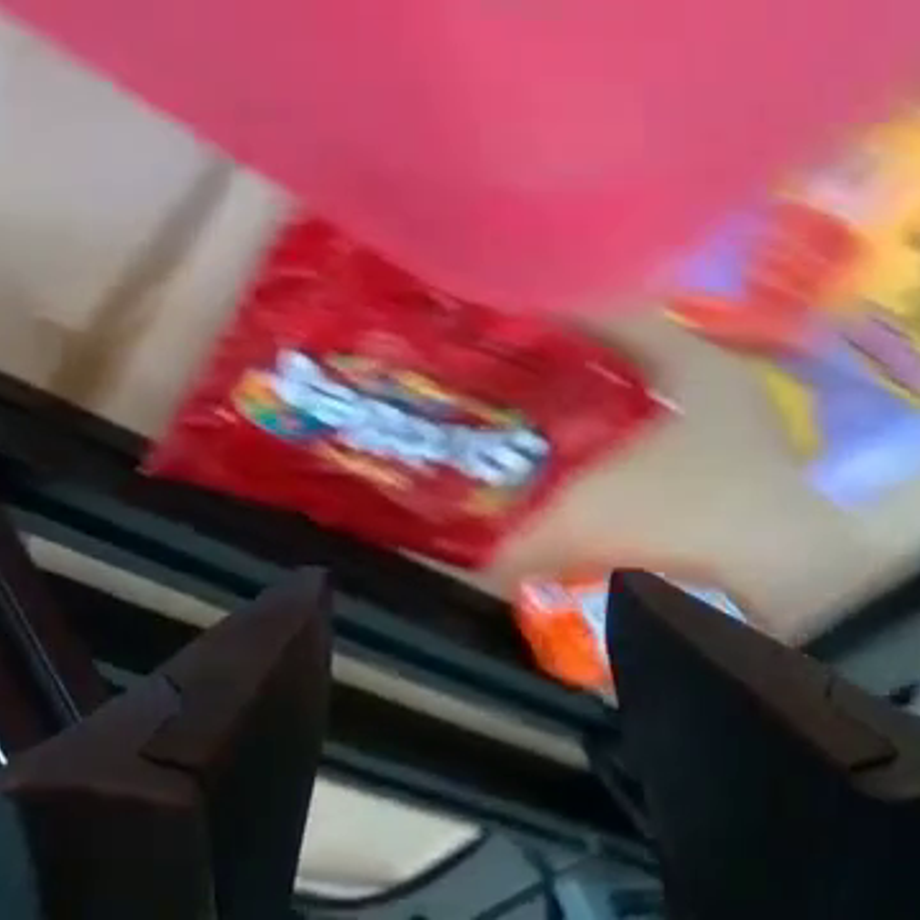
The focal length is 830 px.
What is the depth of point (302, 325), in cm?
15.6
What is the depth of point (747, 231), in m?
0.138
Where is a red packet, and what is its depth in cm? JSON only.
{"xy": [387, 422], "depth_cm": 17.1}
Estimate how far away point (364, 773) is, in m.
0.232
